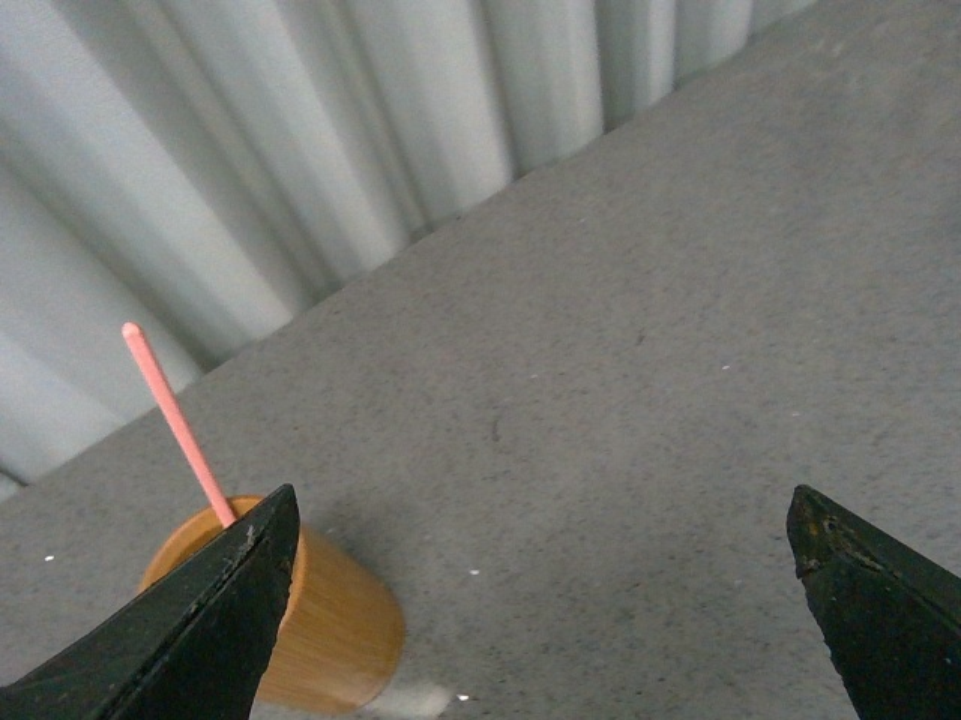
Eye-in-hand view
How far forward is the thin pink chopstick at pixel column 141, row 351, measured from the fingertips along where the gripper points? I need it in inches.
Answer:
Approx. 6 inches
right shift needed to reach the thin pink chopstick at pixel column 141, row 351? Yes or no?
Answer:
No
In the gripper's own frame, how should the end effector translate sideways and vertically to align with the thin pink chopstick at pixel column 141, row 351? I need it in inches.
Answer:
Left: 6 inches, down: 2 inches
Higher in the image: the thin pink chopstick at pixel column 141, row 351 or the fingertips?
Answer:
The thin pink chopstick at pixel column 141, row 351
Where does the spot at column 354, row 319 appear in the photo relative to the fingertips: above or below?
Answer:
Above
